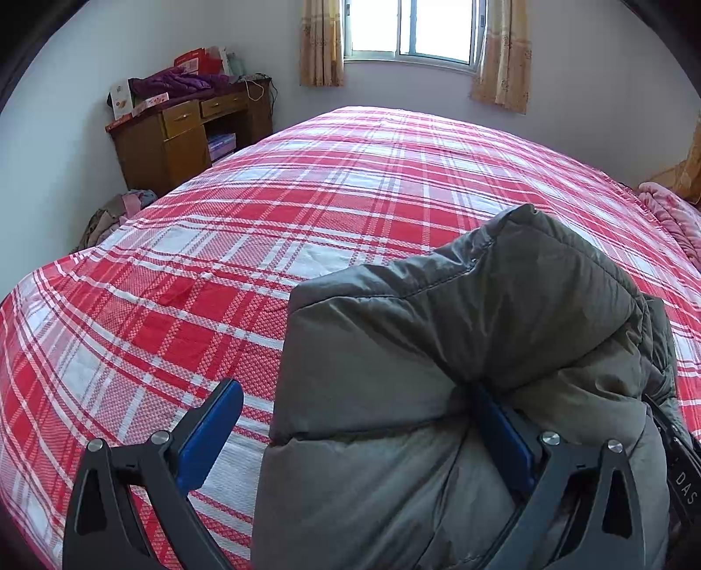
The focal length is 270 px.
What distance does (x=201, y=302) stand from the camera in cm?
18.0

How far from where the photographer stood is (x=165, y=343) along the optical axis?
155mm

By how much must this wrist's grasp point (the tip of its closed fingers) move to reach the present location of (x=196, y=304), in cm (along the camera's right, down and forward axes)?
(-11.7, -3.3, 4.8)

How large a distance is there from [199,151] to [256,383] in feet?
5.274

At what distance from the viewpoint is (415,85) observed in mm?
1394

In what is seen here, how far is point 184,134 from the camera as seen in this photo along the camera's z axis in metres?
1.029

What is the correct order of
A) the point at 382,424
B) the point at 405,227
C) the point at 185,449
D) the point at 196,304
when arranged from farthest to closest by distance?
the point at 405,227, the point at 196,304, the point at 382,424, the point at 185,449

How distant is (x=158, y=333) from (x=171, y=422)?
2.82 inches

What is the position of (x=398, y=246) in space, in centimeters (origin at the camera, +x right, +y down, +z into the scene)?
(3.9, -4.7, 22.7)

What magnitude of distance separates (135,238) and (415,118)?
93.5 cm

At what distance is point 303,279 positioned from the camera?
199mm

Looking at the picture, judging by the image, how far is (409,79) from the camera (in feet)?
4.500

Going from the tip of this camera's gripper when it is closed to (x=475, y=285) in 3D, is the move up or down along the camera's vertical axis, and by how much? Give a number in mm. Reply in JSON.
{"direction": "up", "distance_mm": 41}

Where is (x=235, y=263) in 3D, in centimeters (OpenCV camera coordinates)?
(-9.8, -3.2, 21.0)

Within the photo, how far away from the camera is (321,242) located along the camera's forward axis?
0.228 meters

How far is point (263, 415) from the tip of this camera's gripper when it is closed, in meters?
0.056

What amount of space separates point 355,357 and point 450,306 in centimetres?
4.0

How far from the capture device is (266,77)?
57.15 inches

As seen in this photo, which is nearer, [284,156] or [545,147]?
[284,156]

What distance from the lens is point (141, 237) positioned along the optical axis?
0.252 meters

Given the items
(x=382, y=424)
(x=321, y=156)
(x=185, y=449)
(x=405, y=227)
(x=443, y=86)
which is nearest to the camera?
(x=185, y=449)

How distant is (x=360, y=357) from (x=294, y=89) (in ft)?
7.436

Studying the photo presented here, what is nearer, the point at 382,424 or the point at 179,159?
the point at 382,424

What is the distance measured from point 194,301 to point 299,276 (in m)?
0.085

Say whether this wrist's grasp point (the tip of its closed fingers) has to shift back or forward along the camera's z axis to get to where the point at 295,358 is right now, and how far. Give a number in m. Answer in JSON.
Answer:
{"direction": "back", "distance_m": 0.039}

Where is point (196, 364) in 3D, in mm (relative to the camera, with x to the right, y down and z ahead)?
(-99, 40, 149)

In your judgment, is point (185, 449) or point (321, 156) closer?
point (185, 449)
